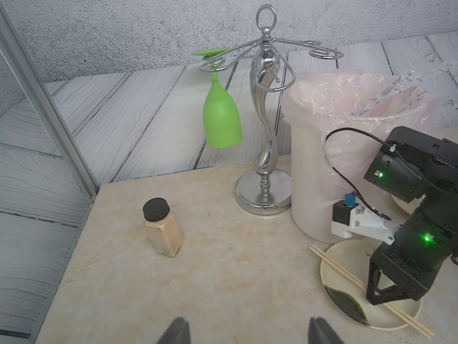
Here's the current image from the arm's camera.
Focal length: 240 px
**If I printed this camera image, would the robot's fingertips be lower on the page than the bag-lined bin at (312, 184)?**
Yes.

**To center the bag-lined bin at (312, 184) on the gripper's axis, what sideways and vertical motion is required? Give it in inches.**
Go 4.5 in to the right and 3.4 in down.

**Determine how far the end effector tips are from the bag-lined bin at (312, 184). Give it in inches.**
Estimated at 12.9 in.

